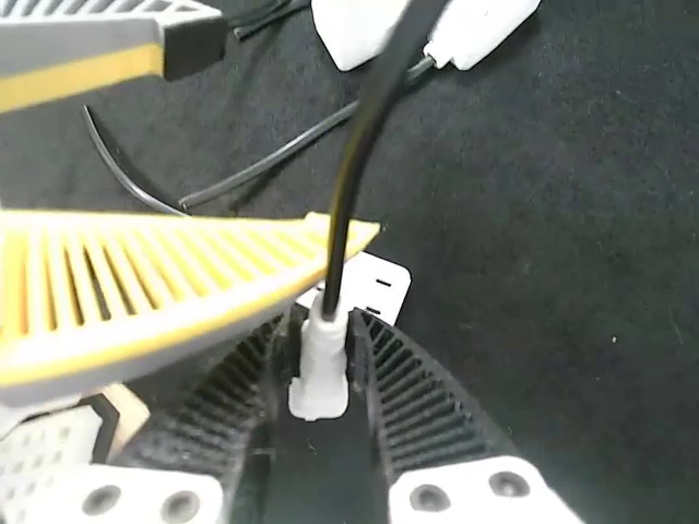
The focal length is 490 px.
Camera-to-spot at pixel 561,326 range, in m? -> roughly 0.208 m
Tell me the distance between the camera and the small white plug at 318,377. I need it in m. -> roughly 0.124 m
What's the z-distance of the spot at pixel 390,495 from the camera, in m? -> roughly 0.075 m
